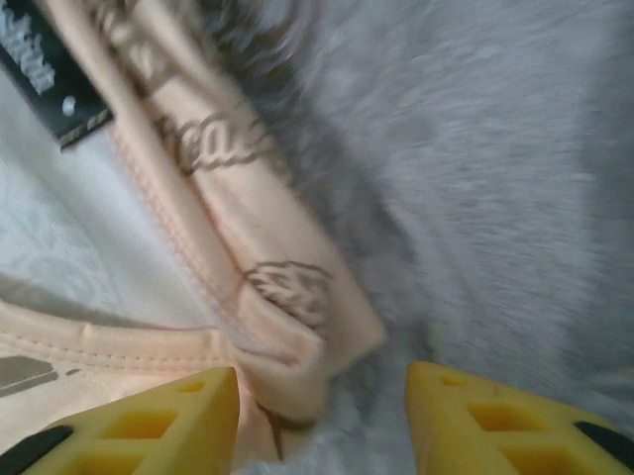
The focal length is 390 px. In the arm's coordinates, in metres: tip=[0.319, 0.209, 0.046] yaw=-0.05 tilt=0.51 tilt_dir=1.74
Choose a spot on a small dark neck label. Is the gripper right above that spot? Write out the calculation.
Small dark neck label: at (66, 103)
Where the gripper would land: (322, 384)
Offset right in the picture: about -0.060 m
Offset up in the picture: about 0.069 m
Picture right, in the arm's axes = (cos(yaw), sin(yaw)) = (cos(-0.05), sin(-0.05)) = (0.999, -0.050)
Picture up, in the arm's axes = (-sin(yaw), cos(yaw)) = (0.050, 0.999)
Move = offset right * picture right + offset up * picture up = -0.060 * (0.999, -0.050) + 0.069 * (0.050, 0.999) = (-0.056, 0.072) m
Target = tip + move = (0.319, 0.209) + (-0.056, 0.072) = (0.263, 0.281) m
Length of the move = sqrt((-0.056)^2 + 0.072^2) = 0.091 m
Lined up (within 0.02 m)? 0.091 >= 0.02, so no
